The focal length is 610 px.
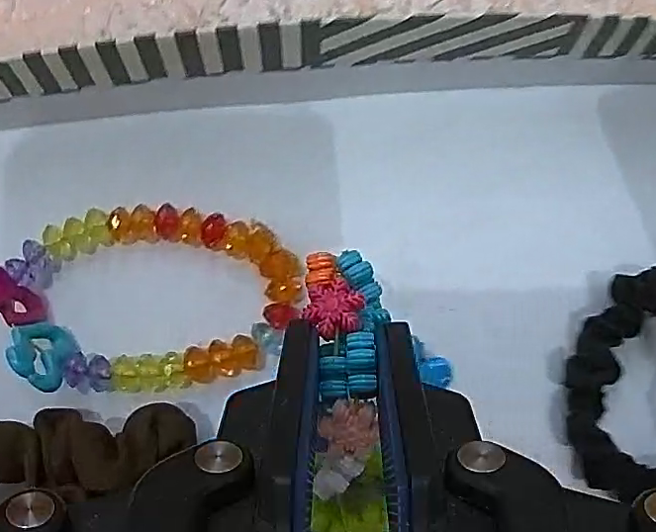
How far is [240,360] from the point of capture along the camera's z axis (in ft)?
0.49

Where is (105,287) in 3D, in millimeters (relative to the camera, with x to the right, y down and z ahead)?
(-59, 7, 155)

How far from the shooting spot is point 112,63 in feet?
0.46

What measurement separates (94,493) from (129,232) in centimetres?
6.8

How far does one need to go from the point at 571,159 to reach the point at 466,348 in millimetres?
64

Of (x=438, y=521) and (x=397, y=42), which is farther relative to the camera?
(x=397, y=42)

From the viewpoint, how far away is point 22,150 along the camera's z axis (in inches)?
6.35

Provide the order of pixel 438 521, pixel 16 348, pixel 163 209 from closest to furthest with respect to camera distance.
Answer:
pixel 438 521 → pixel 16 348 → pixel 163 209

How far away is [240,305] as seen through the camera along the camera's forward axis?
0.16 meters

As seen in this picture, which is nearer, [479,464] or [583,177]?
[479,464]

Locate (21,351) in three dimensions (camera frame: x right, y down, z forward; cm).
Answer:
(-7.3, 2.2, 13.1)

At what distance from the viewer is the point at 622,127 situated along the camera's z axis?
0.559 ft

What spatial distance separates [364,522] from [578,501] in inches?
2.68

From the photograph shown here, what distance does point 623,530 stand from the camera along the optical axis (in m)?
0.07

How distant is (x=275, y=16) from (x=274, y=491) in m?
0.11

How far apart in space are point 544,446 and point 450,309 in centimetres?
4.5

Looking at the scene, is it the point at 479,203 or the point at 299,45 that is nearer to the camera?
the point at 299,45

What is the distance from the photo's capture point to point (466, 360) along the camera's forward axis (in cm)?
15.5

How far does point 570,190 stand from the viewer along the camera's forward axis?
166 mm

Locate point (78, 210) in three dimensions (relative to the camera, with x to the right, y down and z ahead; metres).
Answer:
(-0.069, -0.014, 0.159)

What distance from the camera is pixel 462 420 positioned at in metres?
0.09

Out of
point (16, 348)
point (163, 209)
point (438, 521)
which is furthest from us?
point (163, 209)

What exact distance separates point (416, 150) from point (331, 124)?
2.5cm
